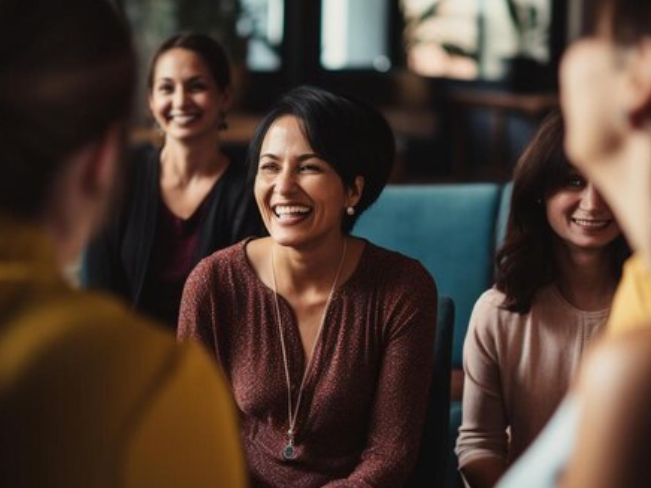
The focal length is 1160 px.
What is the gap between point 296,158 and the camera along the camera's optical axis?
2056mm

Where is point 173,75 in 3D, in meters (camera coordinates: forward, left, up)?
(3.23, 0.42, 0.47)

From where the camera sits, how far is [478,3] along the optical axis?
889 centimetres

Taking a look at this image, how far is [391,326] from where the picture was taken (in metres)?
1.94

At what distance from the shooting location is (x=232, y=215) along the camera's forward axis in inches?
119

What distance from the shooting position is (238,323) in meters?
2.00

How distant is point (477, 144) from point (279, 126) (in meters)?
7.08

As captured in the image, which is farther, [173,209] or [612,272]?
[173,209]

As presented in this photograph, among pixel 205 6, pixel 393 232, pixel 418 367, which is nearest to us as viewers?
pixel 418 367

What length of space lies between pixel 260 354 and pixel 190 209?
1.20 meters

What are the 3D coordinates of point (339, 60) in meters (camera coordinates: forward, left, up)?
(8.66, -0.11, 1.36)

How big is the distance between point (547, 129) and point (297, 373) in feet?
2.02

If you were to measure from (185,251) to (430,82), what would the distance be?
19.9 feet

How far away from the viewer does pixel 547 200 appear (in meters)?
2.08

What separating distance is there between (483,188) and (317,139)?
111cm

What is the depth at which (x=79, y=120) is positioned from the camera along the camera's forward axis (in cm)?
85

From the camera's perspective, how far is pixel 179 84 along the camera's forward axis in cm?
322

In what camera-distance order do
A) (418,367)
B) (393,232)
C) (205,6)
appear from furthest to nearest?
(205,6) > (393,232) > (418,367)

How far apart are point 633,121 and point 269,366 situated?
120 centimetres

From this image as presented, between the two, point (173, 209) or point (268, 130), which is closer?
point (268, 130)

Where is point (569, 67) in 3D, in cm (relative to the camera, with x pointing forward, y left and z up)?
(88, -18, 13)

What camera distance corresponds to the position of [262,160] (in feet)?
6.87

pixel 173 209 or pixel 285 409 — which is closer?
pixel 285 409
